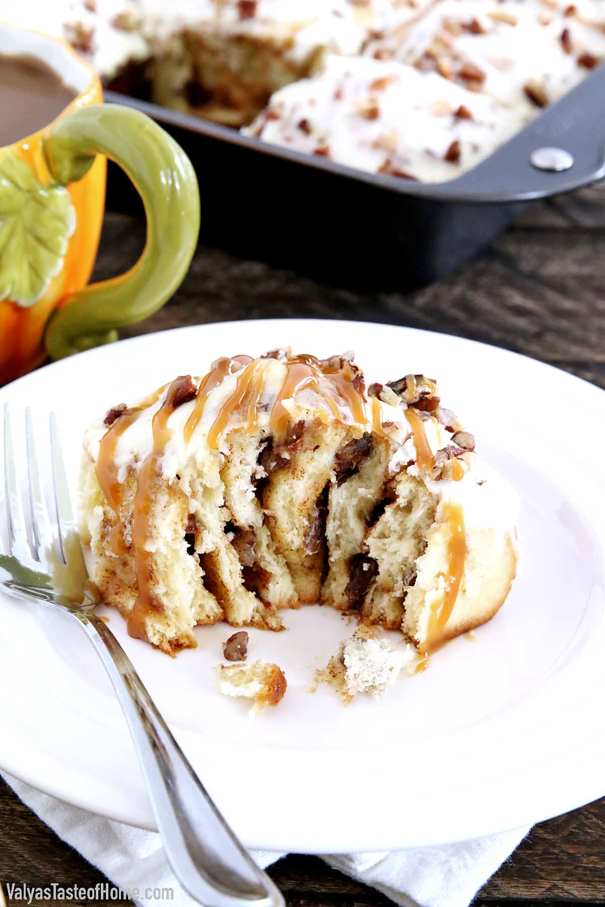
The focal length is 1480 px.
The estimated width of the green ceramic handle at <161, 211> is 0.04 m.
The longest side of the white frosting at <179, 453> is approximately 0.10 m.
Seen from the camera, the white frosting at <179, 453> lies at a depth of 0.34 m.
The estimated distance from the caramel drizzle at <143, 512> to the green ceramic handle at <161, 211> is 0.09 m.
